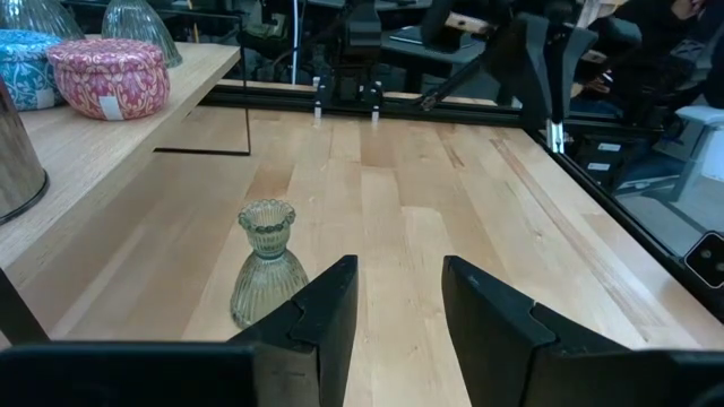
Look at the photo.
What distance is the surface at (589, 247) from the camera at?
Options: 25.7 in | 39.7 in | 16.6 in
16.6 in
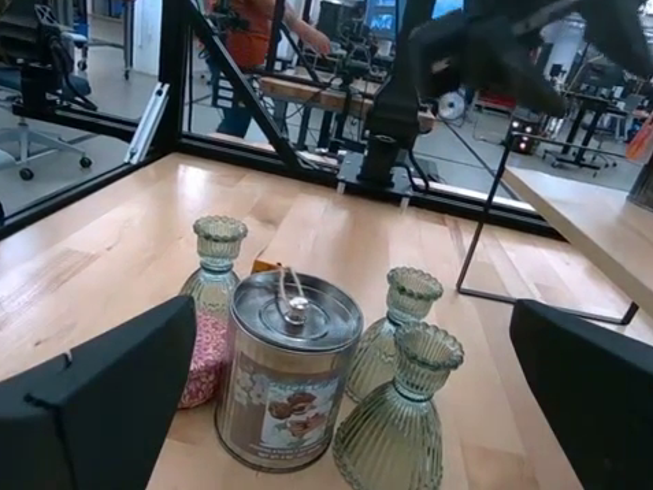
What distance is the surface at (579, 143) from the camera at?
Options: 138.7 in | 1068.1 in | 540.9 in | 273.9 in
138.7 in
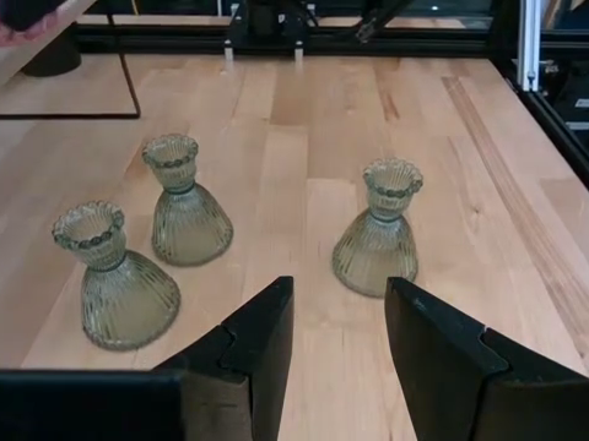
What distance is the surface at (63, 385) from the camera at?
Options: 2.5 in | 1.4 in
1.4 in
